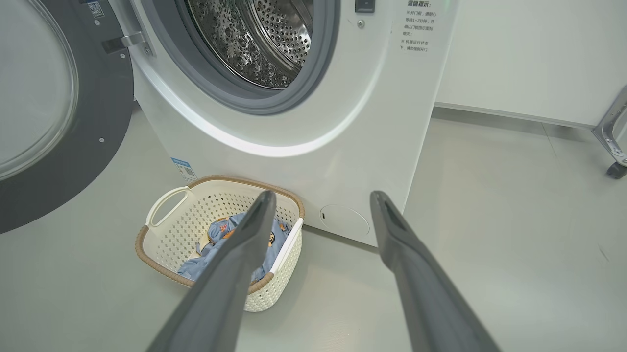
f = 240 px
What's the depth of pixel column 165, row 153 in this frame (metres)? It's 0.886 metres away.
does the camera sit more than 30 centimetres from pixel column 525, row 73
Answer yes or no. yes
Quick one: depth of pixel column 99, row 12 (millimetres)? Approximately 357 millimetres.
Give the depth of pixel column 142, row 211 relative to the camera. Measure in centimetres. It's roughly 69.0 centimetres from the lens.
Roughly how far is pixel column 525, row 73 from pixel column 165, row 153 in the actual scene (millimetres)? About 1217 millimetres.
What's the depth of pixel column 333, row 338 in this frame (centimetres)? 43.8 centimetres.
